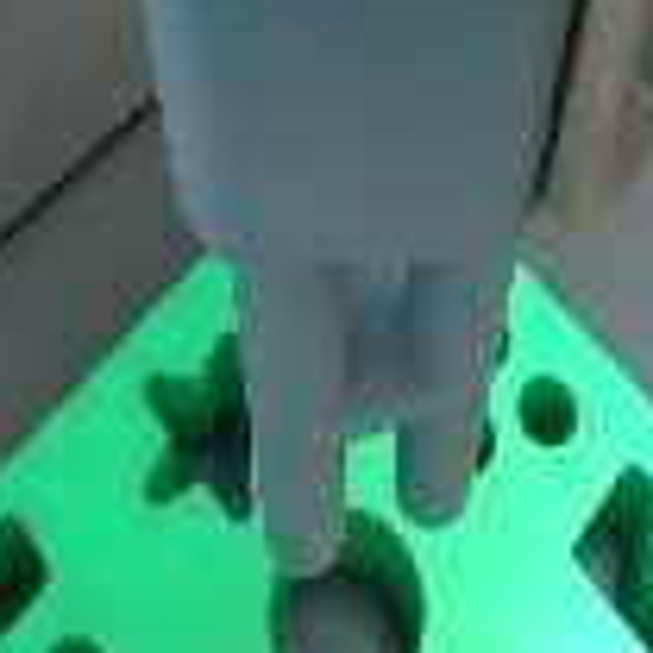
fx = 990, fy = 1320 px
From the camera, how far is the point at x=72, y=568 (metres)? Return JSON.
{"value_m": 0.347}
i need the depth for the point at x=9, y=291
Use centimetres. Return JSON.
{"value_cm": 44.4}
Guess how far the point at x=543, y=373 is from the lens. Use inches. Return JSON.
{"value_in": 14.7}
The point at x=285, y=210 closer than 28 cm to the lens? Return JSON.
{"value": true}
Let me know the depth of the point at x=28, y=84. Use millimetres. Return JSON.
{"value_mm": 434}
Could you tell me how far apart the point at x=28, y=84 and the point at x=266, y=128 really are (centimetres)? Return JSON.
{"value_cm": 34.4}
